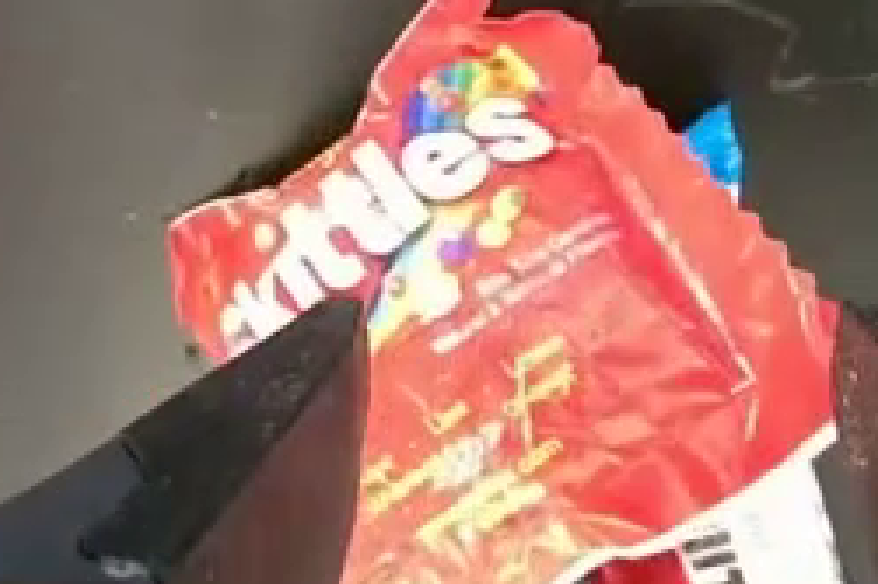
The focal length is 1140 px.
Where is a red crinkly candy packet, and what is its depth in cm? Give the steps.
Pixel: (596, 323)
Endpoints: (349, 139), (626, 555)
Apparent size = √((626 − 349)² + (555 − 139)²) = 500 px
Real size ≈ 5.8 cm
Distance from the camera = focal length × real size / apparent size = 1140 × 5.8 / 500 = 13.2 cm
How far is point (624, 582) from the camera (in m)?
0.148
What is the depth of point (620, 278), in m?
0.125
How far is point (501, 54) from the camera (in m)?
0.135
